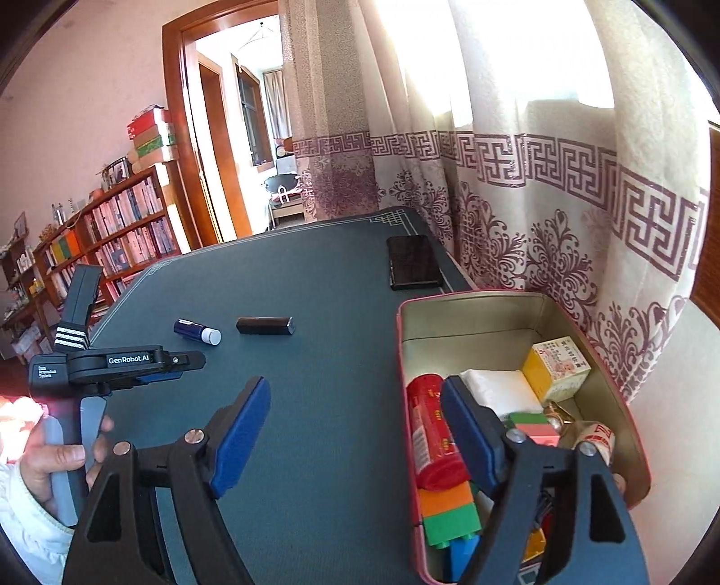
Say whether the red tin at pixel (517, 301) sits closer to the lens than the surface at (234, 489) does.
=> no
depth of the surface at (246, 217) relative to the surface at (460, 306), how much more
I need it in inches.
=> In this image, the surface at (246, 217) is behind the surface at (460, 306) by roughly 85.6 in.
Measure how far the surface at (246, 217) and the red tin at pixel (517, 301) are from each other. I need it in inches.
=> Measured point to point, the surface at (246, 217) and the red tin at pixel (517, 301) are 104.5 in apart.
